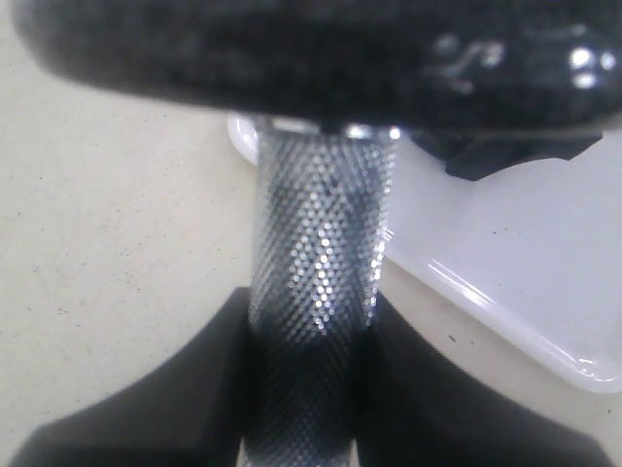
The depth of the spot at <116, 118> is 12 inches.
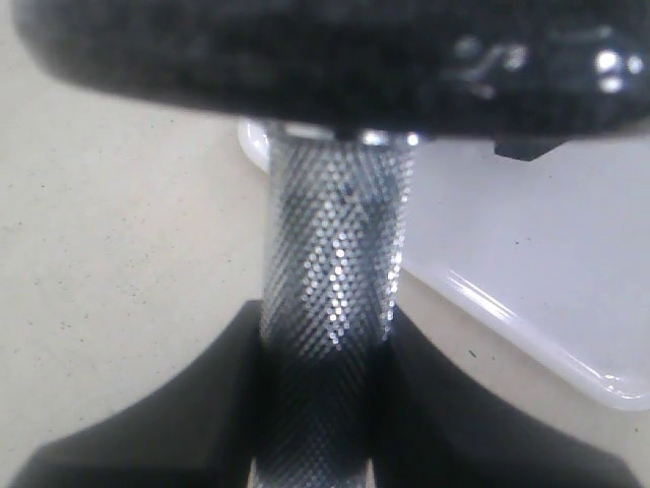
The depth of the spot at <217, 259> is 10 inches.
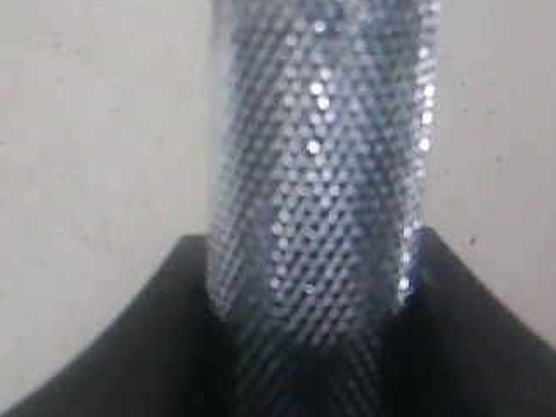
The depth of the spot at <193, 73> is 9 inches.
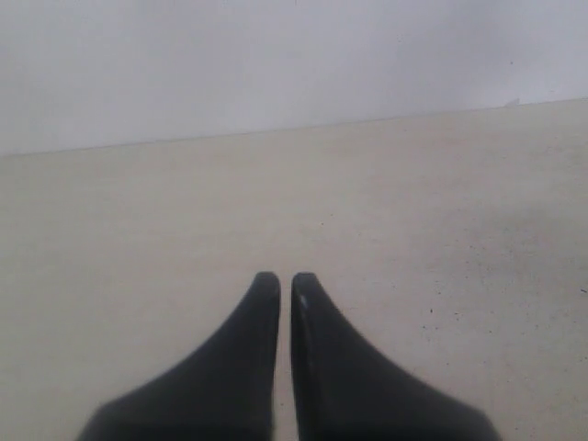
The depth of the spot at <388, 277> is 15 inches.
